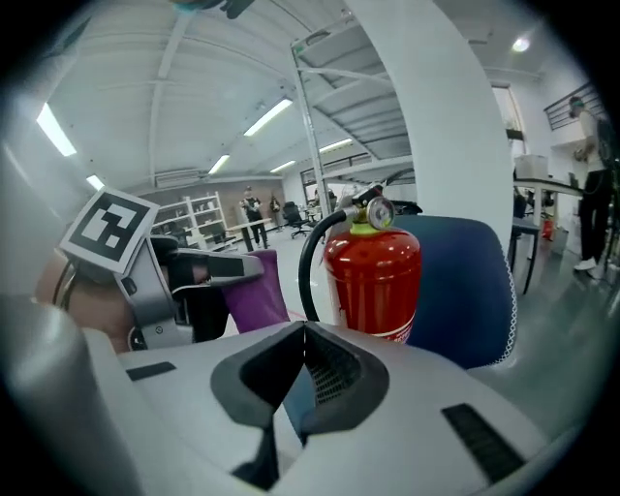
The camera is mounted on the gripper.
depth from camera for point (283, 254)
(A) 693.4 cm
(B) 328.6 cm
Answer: (B)
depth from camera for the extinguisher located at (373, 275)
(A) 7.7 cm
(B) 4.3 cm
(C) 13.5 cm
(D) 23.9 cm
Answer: (C)
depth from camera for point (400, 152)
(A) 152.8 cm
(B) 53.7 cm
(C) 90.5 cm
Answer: (A)
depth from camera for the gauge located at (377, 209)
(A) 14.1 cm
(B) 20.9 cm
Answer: (A)
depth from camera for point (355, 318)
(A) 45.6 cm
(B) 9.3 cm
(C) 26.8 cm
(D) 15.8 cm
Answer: (D)
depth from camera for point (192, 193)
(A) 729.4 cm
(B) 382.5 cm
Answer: (B)
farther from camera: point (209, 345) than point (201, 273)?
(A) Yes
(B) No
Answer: (B)
